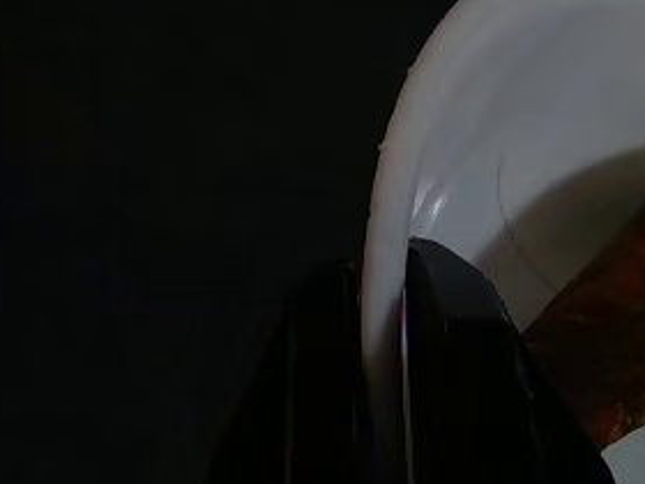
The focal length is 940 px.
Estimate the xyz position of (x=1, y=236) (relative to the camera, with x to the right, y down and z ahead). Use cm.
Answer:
(-20.4, -0.5, 58.6)

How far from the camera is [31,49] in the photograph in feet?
1.883

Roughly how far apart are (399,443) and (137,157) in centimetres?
54.3

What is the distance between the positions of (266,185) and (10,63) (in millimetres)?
190

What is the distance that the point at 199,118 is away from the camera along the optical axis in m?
0.620

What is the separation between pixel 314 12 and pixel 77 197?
0.206 metres

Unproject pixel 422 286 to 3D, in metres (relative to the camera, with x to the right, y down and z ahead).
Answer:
(0.010, 0.004, 0.092)

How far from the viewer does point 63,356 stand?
0.615 m

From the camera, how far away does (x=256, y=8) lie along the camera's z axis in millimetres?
622

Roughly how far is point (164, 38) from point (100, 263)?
155 millimetres

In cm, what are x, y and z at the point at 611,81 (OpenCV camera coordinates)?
(4.7, -2.6, 15.1)

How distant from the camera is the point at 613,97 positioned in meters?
0.153

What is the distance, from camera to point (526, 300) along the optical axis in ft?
0.493

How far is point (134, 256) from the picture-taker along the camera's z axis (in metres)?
0.621

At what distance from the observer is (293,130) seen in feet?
2.127

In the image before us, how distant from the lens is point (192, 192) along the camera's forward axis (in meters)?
0.628

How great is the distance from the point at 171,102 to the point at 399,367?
1.780ft

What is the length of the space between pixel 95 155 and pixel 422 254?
0.532 m
